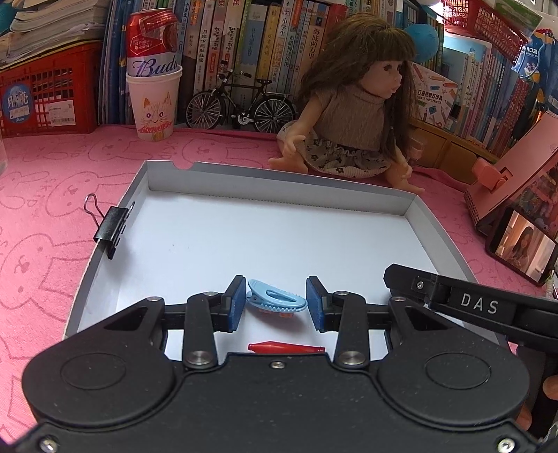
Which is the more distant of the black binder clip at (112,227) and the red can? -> The red can.
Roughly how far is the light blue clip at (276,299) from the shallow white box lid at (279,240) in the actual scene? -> Roughly 8.0cm.
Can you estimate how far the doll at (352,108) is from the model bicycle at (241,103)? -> Roughly 17.3cm.
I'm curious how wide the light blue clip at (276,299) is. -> Roughly 1.5cm.
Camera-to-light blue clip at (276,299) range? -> Roughly 14.9cm.
